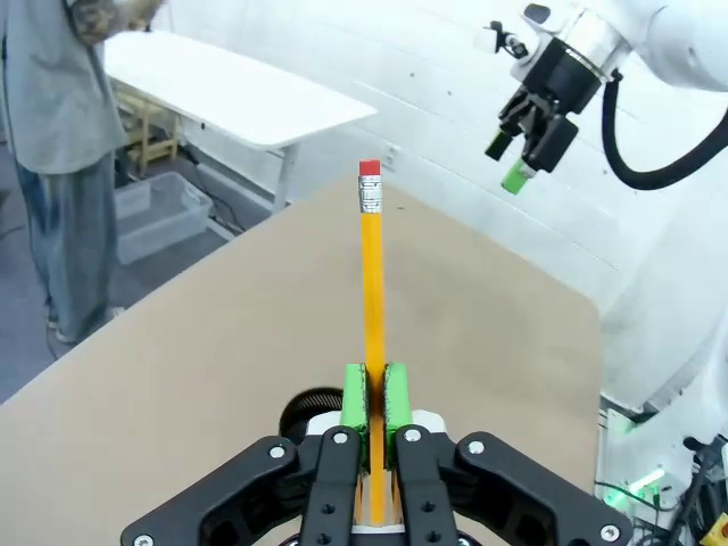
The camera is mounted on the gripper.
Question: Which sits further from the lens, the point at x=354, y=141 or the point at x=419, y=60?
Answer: the point at x=354, y=141

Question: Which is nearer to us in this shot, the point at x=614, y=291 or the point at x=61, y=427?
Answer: the point at x=61, y=427

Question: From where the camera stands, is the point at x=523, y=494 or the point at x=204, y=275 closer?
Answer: the point at x=523, y=494

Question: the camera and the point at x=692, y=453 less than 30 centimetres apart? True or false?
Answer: false

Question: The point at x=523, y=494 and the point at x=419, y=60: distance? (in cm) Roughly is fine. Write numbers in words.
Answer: one hundred seventy-two centimetres

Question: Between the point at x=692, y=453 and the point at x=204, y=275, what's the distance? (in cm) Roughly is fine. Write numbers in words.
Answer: eighty-two centimetres

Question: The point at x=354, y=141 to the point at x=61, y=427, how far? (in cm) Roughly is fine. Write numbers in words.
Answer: one hundred seventy-two centimetres

